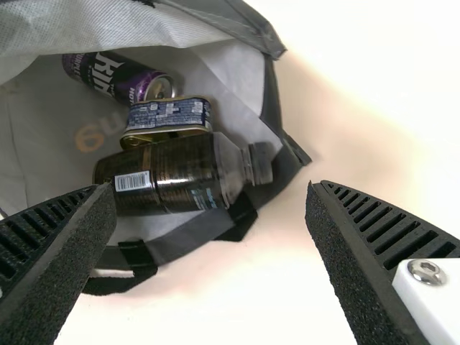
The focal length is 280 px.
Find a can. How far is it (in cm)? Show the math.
Location: (122, 78)
Edge pixels: (111, 96), (125, 58)
Span in the image = sqrt((125 - 111)^2 + (96 - 58)^2) = 40 px
Actual span ≈ 4.8 cm
Distance from the camera = focal length * actual span / span in the image = 280 * 4.8 / 40 = 33.6 cm
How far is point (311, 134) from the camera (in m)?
0.323
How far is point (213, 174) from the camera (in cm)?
24.4
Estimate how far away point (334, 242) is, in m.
0.088
